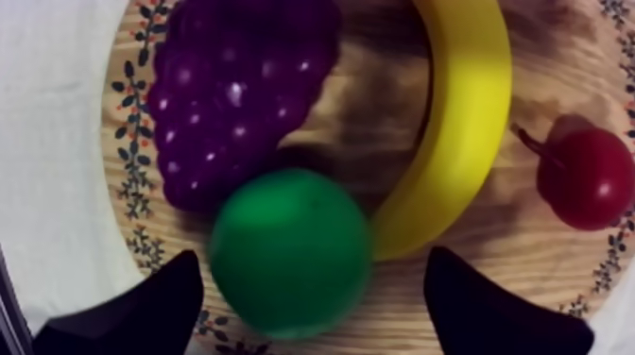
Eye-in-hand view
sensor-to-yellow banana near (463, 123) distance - 0.123 metres
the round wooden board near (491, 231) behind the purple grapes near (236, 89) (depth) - 0.054 metres
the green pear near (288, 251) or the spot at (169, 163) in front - The green pear near (288, 251)
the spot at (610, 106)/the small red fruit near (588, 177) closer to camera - The small red fruit near (588, 177)
